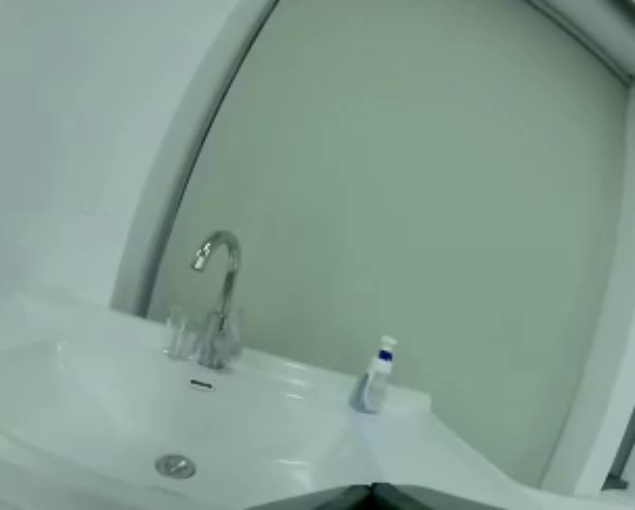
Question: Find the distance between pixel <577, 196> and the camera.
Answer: It's 38.2 inches away.

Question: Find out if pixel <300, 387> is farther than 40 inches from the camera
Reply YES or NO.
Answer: NO

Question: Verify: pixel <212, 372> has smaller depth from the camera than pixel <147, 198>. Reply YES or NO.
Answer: YES

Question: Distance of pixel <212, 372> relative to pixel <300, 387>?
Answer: approx 7.1 inches

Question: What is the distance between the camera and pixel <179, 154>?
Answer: Maybe 30.8 inches.

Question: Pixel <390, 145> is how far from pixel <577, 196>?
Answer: 29.3 inches or so.

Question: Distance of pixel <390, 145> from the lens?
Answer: Approximately 35.6 inches.

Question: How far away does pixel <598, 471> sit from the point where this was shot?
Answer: Roughly 27.9 inches.

